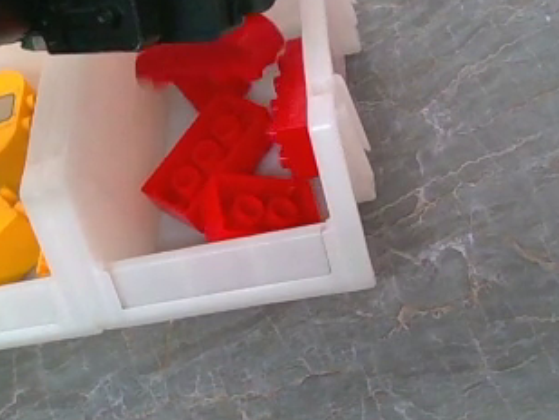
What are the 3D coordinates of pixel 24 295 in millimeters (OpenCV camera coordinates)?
(-109, 37, 305)

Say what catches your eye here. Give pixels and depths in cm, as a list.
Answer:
- containers (234, 270): 28.1 cm

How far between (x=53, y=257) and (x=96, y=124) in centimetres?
6.2

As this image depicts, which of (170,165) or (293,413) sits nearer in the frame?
(293,413)

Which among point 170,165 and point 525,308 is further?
point 170,165

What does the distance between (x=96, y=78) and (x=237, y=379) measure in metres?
0.147

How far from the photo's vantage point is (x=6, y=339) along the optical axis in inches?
12.38

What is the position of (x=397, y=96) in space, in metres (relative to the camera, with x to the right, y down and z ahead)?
(0.058, -0.055, 0.346)

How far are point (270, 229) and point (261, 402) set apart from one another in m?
0.074

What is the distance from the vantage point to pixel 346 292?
0.303 m

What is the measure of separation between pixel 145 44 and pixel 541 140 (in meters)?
0.184

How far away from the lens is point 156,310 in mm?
294

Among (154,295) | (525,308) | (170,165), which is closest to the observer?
(525,308)

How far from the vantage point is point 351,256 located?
10.48 inches

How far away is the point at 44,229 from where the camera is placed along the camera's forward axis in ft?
0.946

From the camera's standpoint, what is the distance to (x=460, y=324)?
27.8 centimetres

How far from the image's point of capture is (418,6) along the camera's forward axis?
0.371 m

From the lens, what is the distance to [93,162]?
304mm
